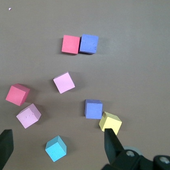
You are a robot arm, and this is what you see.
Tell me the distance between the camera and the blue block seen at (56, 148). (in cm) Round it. 59 centimetres.
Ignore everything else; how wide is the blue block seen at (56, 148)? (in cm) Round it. 8 centimetres.
